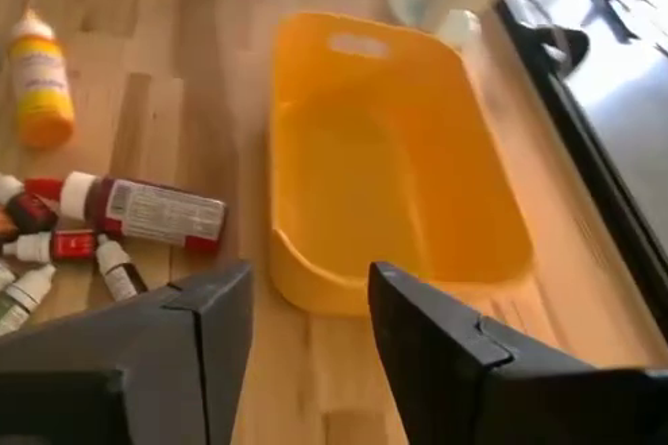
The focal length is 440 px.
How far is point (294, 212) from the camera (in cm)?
30.8
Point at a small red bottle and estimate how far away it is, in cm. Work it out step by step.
Pixel: (136, 209)
Edge pixels: (26, 190), (223, 226)
Size in pixels = sqrt((223 - 26)^2 + (226 - 190)^2) = 200 px
Actual size ≈ 11.9 cm
Distance = focal length * actual size / size in pixels = 440 * 11.9 / 200 = 26.2 cm
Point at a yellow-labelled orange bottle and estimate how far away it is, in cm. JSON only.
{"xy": [43, 100], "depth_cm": 26.9}
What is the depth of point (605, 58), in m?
2.272
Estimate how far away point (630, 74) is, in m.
2.233
